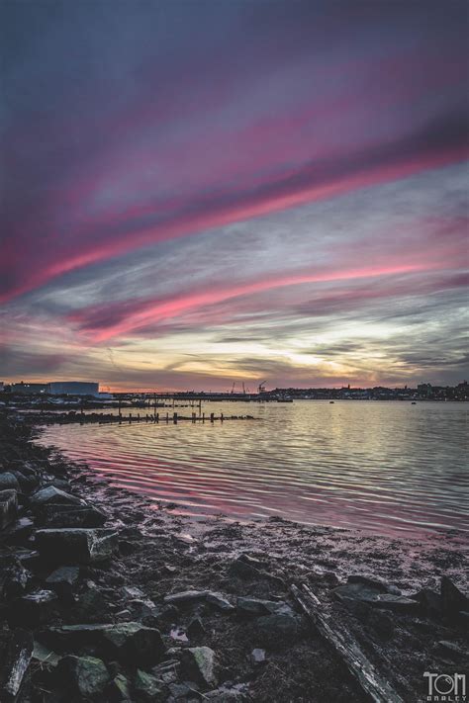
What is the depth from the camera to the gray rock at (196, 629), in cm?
603.9
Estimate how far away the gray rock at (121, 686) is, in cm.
441.0
